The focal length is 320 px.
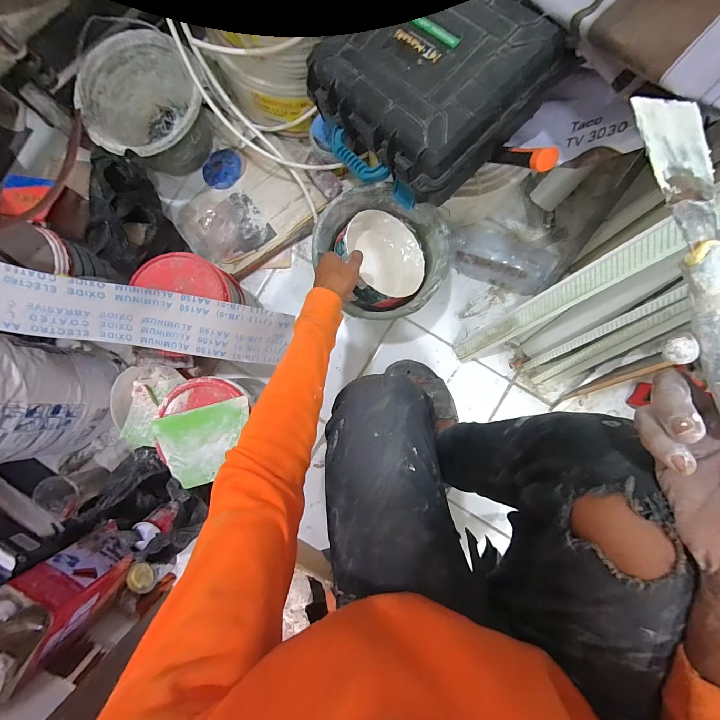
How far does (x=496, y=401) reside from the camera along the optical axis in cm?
73.2

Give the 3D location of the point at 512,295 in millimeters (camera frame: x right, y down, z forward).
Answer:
(350, -149, 746)

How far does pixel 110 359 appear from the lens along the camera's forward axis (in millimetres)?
722

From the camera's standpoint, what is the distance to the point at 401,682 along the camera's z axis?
0.230m

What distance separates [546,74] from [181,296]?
64.8 centimetres

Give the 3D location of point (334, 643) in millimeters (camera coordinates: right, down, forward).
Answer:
(-20, 220, 251)

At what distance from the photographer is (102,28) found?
625mm

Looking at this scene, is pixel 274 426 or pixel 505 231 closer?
pixel 274 426

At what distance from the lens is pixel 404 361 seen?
0.732m

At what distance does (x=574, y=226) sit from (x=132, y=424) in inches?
42.55

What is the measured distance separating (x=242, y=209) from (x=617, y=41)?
27.03 inches

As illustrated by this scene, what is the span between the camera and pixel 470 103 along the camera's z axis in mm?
443

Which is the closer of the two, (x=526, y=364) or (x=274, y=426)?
(x=274, y=426)

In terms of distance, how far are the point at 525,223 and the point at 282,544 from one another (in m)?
0.804

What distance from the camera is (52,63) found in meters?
0.656

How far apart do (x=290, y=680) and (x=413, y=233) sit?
657 millimetres

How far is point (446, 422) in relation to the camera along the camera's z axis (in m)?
0.667

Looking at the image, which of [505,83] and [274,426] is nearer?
[274,426]

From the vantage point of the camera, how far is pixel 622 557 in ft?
0.722

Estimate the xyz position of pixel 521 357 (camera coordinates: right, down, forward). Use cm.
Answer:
(36.5, -0.7, 73.5)

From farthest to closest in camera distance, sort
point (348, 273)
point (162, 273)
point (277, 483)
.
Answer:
point (162, 273)
point (348, 273)
point (277, 483)

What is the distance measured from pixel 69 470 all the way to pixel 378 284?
31.35 inches

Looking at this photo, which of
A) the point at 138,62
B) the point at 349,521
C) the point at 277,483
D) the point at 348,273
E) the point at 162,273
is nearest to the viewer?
the point at 277,483
